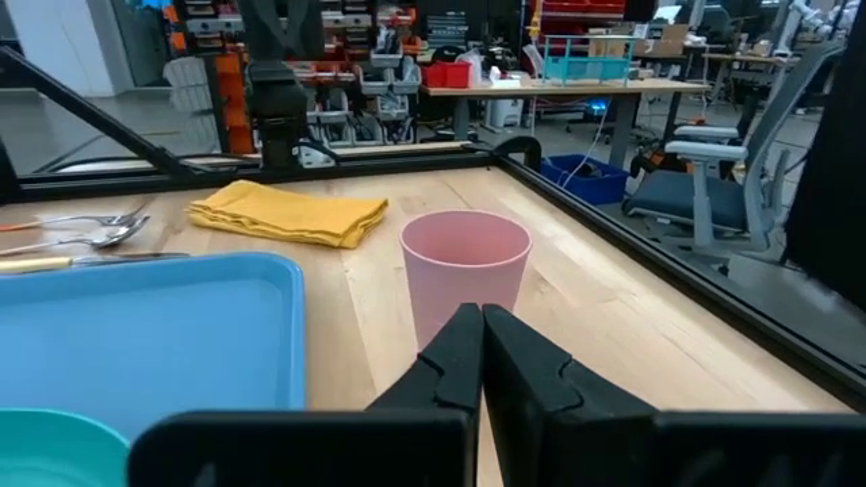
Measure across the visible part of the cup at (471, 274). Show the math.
Real size ≈ 7.2 cm
Endpoints: (408, 285), (525, 266)
Size in the image = √((525 - 408)² + (285 - 266)²) = 119 px
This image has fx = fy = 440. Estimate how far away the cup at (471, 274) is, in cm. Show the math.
Depth = focal length × real size / size in the image = 440 × 7.2 / 119 = 26.6 cm
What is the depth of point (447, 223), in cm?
30.3
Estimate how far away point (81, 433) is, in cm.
22.2
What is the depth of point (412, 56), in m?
2.314
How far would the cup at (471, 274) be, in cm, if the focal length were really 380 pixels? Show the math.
Depth = focal length × real size / size in the image = 380 × 7.2 / 119 = 23.0 cm
